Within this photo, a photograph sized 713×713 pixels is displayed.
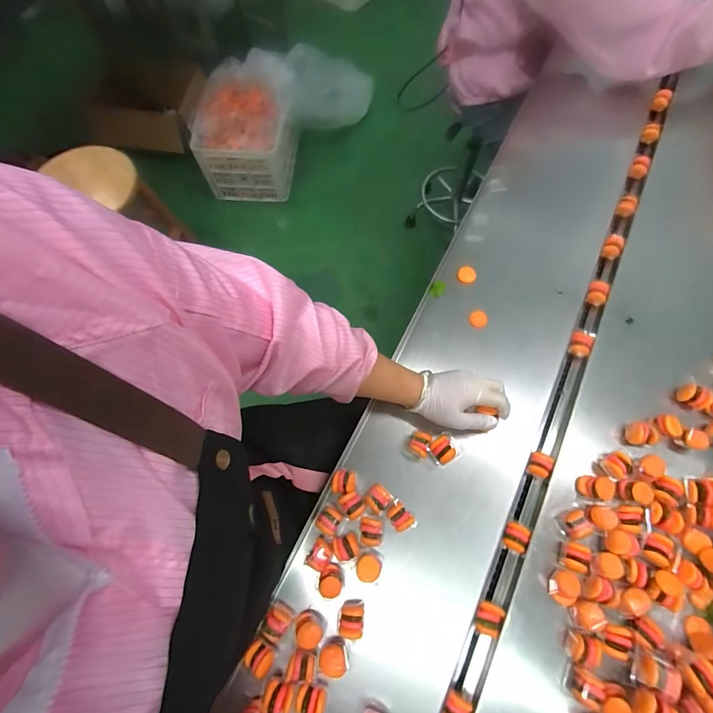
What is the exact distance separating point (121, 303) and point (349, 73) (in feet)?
5.15

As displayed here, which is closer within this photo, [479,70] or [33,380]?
[33,380]

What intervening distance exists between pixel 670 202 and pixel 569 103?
0.42 meters

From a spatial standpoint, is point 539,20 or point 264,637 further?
point 539,20

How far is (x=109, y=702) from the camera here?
0.20 meters

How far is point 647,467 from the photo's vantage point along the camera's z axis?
19.07 inches

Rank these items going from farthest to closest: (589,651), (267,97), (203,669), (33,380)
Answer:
(267,97) → (589,651) → (203,669) → (33,380)

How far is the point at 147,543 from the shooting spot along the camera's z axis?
23.1 cm

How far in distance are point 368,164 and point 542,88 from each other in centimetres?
94.3

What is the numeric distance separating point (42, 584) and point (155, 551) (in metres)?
0.06

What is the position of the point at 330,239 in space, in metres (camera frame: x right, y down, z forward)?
(-0.114, -0.520, 1.627)

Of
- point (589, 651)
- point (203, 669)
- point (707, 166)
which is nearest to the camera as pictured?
point (203, 669)

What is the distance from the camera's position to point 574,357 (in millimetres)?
580

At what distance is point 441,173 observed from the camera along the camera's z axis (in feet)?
4.80

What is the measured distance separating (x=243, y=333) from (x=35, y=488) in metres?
0.19

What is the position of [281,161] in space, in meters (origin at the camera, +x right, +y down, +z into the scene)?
(-0.293, -0.756, 1.420)

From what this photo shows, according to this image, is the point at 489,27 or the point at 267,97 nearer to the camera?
the point at 489,27

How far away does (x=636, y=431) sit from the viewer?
1.639ft

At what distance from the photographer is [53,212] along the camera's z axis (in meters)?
0.21

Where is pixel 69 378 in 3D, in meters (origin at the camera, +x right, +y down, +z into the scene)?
(-0.160, 0.012, 0.204)

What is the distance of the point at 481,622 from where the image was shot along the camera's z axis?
44.6 cm

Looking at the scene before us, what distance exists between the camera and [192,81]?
1602 mm

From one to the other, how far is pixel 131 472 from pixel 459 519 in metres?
1.08
